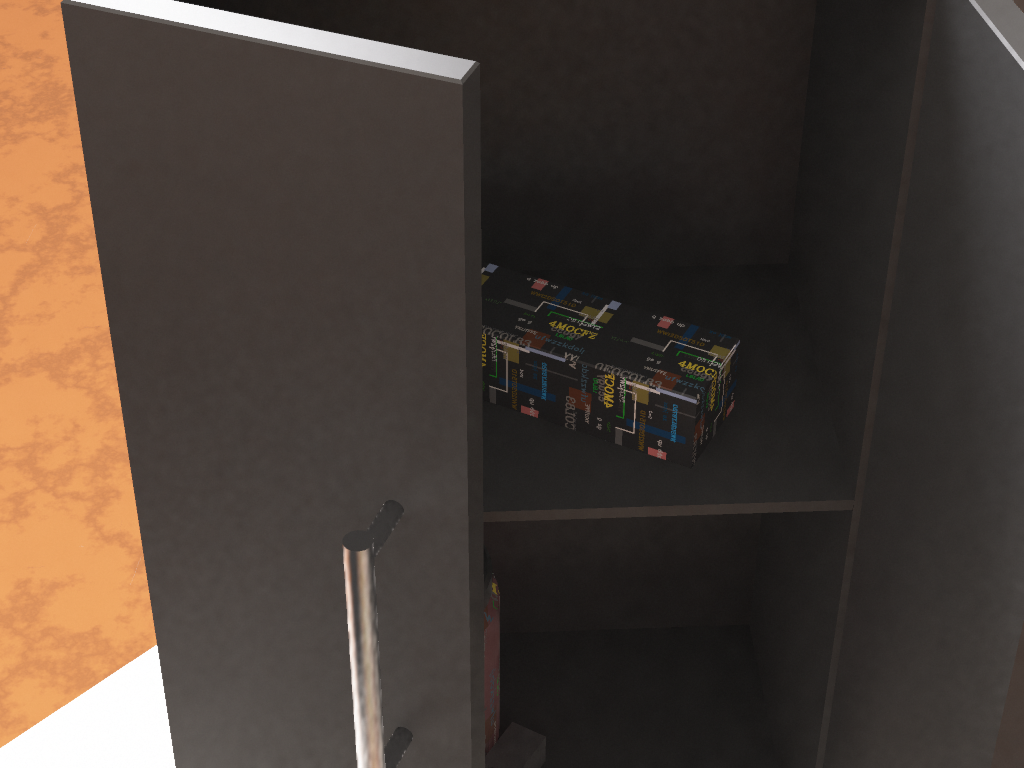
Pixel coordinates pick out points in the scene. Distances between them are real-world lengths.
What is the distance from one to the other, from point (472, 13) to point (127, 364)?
0.23m

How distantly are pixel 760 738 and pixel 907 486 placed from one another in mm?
309

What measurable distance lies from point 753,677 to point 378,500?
0.40m

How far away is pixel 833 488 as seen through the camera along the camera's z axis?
0.83 m

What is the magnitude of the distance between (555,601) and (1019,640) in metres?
0.43

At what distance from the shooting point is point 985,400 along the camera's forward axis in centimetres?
67.8

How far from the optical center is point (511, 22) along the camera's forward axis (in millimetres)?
865

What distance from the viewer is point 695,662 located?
3.538 feet

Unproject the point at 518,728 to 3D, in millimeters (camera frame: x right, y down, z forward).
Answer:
(3, 173, 1017)

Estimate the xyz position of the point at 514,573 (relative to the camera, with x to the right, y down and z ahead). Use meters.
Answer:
(0.001, 0.100, 1.068)

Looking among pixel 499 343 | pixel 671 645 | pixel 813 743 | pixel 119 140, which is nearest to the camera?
pixel 119 140

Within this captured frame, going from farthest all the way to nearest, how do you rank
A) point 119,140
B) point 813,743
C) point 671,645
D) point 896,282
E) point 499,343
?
point 671,645 → point 813,743 → point 499,343 → point 896,282 → point 119,140

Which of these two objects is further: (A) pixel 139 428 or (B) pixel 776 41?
(B) pixel 776 41

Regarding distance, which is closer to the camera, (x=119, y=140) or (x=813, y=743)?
(x=119, y=140)

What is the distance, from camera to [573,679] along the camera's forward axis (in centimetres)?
106.8

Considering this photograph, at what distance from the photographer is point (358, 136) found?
0.64 metres

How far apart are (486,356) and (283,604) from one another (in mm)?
142

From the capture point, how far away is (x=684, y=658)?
1.08 meters

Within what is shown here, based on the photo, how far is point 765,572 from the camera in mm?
1043

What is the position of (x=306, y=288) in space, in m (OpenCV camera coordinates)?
(-0.069, -0.032, 0.683)

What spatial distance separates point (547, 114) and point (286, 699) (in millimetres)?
279

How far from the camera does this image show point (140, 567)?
6.782 feet

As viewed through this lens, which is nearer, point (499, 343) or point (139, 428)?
point (139, 428)
